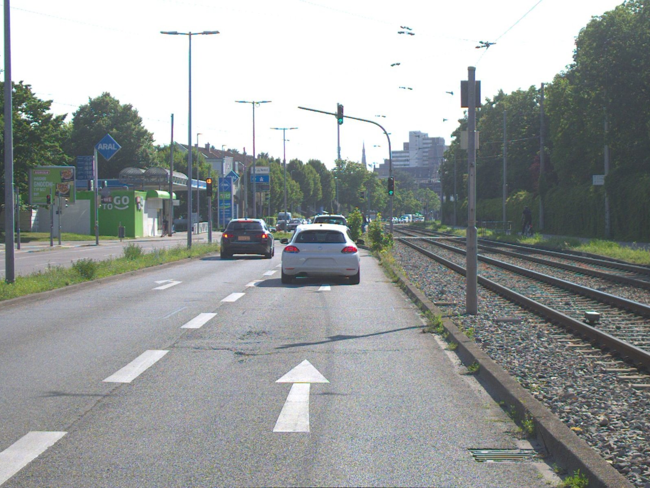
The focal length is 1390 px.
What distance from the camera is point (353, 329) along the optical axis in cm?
1858

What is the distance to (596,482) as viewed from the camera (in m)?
7.71

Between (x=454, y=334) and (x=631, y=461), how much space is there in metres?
9.13

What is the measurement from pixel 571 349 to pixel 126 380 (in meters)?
5.19

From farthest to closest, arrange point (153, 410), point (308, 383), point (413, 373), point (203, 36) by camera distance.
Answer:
point (203, 36)
point (413, 373)
point (308, 383)
point (153, 410)

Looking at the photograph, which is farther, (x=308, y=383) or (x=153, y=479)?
(x=308, y=383)

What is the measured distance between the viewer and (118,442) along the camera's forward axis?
9.50 meters

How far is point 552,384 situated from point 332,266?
60.2ft

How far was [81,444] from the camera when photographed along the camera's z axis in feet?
31.0

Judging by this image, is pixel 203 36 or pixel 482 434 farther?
pixel 203 36

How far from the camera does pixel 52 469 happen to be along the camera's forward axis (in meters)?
8.48

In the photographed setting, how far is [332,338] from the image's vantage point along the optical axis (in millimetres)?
17183

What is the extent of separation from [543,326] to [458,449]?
9367mm

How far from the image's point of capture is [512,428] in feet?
33.6

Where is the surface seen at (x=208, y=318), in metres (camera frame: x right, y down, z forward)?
(-1.70, 1.08, 20.34)

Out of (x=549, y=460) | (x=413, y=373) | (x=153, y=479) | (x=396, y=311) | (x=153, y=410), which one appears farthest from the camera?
(x=396, y=311)

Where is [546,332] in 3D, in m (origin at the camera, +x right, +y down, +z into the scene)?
(2.85, 1.12, 17.90)

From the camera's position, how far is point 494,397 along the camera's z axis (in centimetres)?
1195

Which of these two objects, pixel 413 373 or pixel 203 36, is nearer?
pixel 413 373

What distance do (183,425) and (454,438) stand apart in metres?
2.04

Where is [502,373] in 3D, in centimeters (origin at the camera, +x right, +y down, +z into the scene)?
(162, 118, 1270)

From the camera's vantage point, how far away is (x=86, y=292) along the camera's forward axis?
26.7m

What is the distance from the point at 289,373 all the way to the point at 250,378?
52cm
